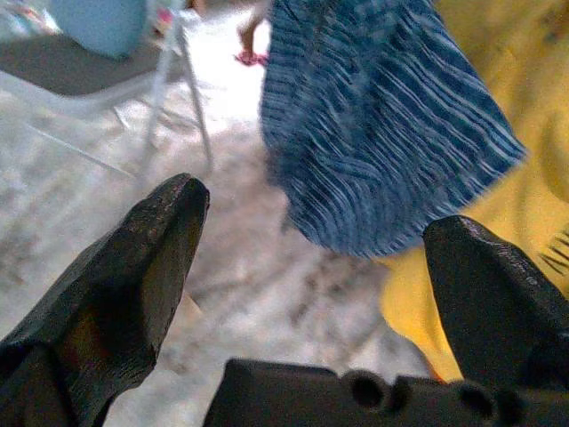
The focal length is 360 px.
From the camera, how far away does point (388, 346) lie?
88.1 cm

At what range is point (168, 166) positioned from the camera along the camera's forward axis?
1216mm

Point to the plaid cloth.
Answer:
(381, 125)

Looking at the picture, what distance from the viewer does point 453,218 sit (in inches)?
3.69

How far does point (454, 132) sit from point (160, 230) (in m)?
0.28

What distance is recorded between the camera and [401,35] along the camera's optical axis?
0.983ft

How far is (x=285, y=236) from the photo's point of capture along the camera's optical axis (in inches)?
42.15

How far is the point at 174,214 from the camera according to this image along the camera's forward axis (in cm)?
7.5

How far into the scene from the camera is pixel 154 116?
0.88 meters

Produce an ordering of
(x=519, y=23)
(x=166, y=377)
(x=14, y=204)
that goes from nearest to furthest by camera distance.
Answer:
(x=519, y=23) → (x=166, y=377) → (x=14, y=204)

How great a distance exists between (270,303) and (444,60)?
74.9cm

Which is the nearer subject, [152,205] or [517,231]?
[152,205]

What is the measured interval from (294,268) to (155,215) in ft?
3.08

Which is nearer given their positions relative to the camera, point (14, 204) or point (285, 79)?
point (285, 79)

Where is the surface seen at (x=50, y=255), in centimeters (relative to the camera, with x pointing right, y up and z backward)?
(-60.7, -11.4, -92.7)

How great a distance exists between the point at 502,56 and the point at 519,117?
66mm

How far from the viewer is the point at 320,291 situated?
959mm

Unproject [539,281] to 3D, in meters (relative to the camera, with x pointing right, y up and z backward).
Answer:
(0.048, -0.013, -0.068)
